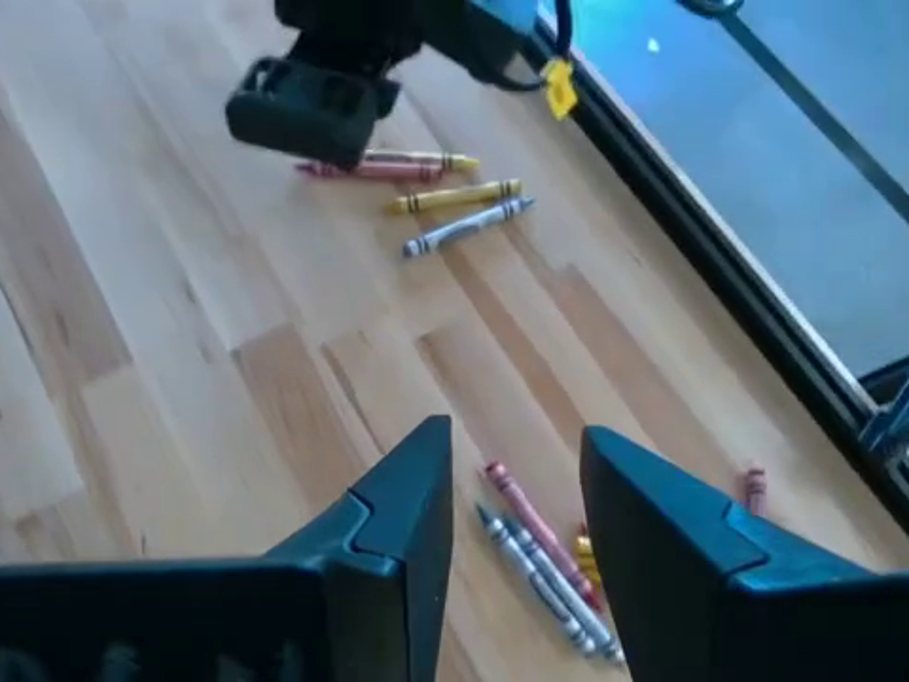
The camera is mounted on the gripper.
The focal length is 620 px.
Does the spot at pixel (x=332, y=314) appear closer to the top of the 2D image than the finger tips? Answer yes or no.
Yes.
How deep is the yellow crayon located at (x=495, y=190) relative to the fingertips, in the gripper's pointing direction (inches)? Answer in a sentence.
Only counting the approach direction, the yellow crayon located at (x=495, y=190) is forward of the fingertip plane by 12.1 inches.
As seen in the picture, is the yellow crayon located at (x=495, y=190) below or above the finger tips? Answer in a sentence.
In the picture, the yellow crayon located at (x=495, y=190) is above the finger tips.
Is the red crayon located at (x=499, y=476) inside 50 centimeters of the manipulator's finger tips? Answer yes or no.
yes
